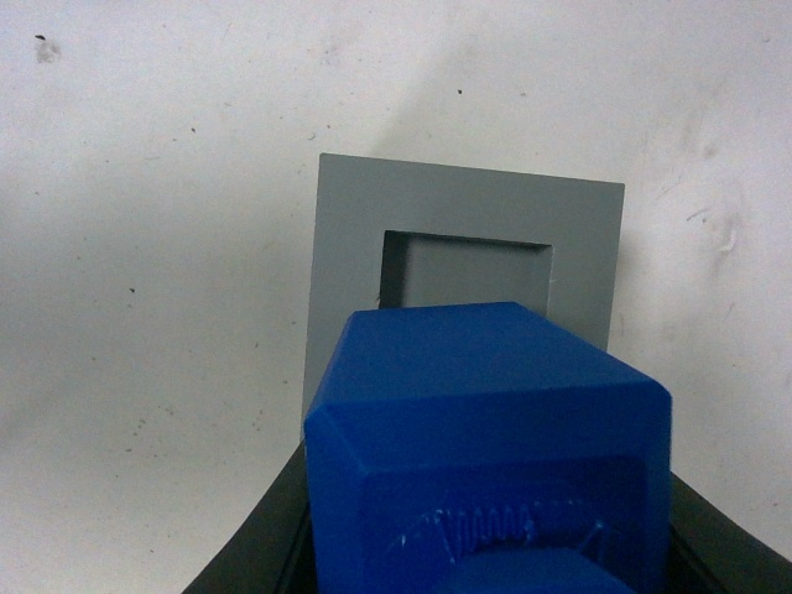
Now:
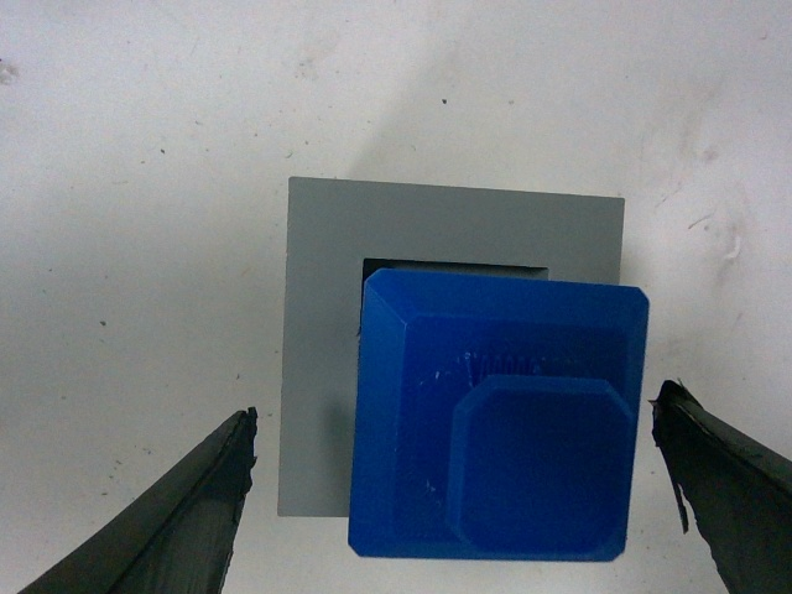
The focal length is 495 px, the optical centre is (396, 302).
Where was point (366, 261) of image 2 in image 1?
[387, 233]
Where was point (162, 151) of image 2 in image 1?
[193, 130]
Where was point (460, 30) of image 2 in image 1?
[478, 24]
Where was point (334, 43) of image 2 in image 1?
[358, 33]
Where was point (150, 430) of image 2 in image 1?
[173, 392]
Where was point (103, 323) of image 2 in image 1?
[132, 290]
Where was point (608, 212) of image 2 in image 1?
[609, 196]
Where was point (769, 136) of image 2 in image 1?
[767, 135]
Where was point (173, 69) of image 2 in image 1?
[206, 53]
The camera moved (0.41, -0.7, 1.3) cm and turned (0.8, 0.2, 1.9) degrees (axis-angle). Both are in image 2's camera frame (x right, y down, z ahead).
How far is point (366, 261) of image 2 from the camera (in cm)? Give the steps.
In image 1: (387, 233)
Lens distortion: small
With the camera's turn undone = (387, 233) rotated by (-0.8, -0.2, -1.9) degrees = (383, 240)
Parallax in y = 240 - 261 = -21 px
Pixels from centre = 240 - 302 = -62 px
Depth = (focal length · move down - pixels from centre · move ahead) / parallax = (495 · (-0.7) - (-62) · 1.3) / (-21) = (-346.5 - (-80.6)) / (-21) = -265.9 / (-21) = 12.7 cm
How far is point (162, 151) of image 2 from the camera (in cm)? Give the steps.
In image 1: (193, 130)
Lens distortion: small
With the camera's turn undone = (193, 130) rotated by (-0.8, -0.2, -1.9) degrees = (186, 144)
Parallax in x = 186 - 162 = 24 px
Pixels from centre = 186 - 396 = -210 px
Depth = (focal length · move right - pixels from centre · move ahead) / parallax = (495 · 0.41 - (-210) · 1.3) / 24 = (202.95 - (-273)) / 24 = 475.95 / 24 = 19.8 cm
